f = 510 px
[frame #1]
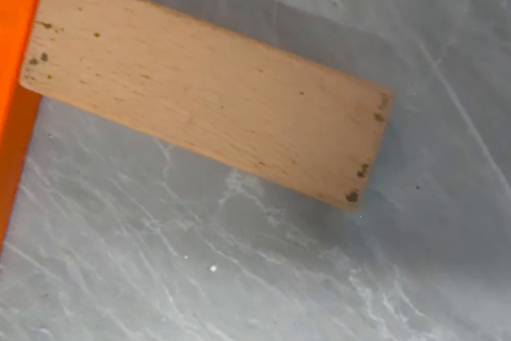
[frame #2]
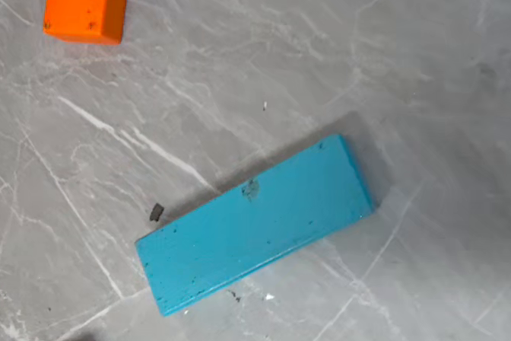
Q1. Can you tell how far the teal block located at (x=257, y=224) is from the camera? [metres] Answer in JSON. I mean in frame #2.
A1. {"answer_m": 0.187}

